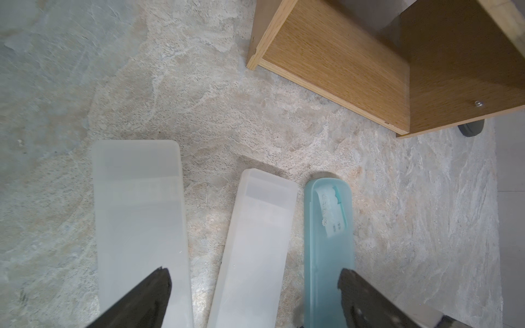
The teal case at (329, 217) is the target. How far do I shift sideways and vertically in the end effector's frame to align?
The in-plane displacement from the gripper axis to the teal case at (329, 217) amounts to 9.5 centimetres right and 7.0 centimetres down.
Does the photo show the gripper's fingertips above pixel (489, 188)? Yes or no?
No.
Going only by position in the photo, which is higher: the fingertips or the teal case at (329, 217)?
In the photo, the teal case at (329, 217) appears higher than the fingertips.
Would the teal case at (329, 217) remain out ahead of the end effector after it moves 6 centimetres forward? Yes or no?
Yes
